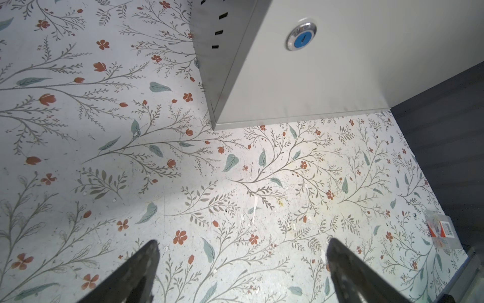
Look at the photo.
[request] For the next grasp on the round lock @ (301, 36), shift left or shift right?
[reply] right
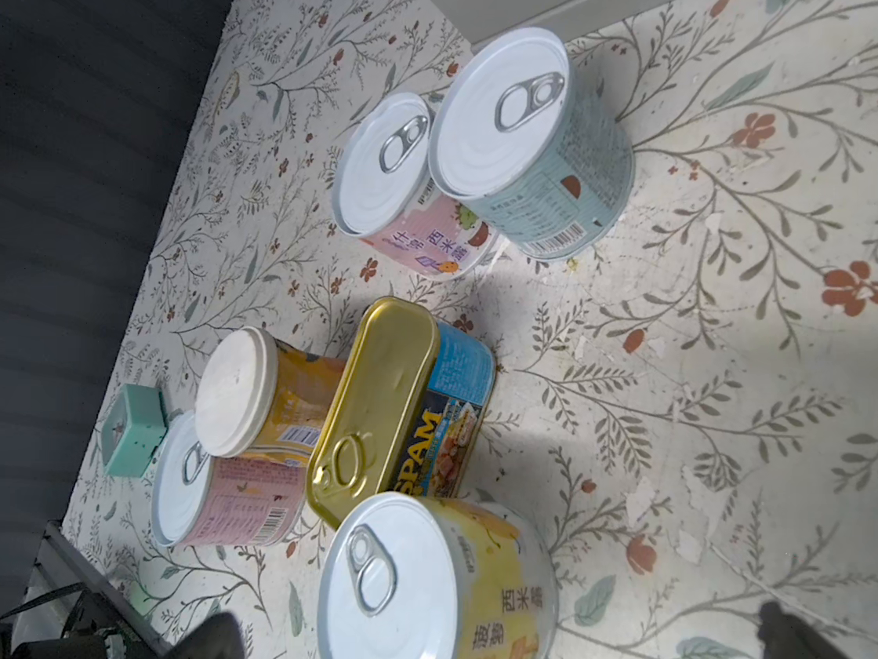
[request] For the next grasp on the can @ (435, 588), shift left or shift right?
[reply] left
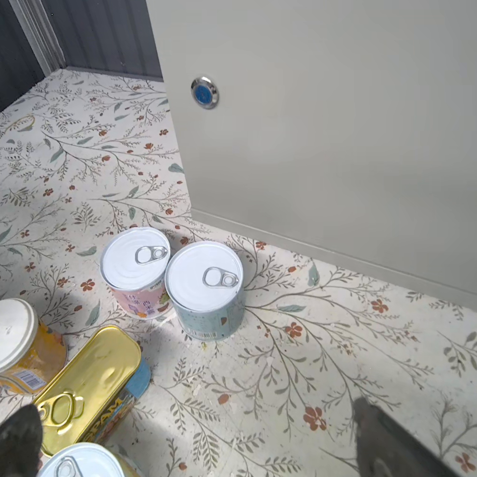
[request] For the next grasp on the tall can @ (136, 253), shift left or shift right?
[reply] left
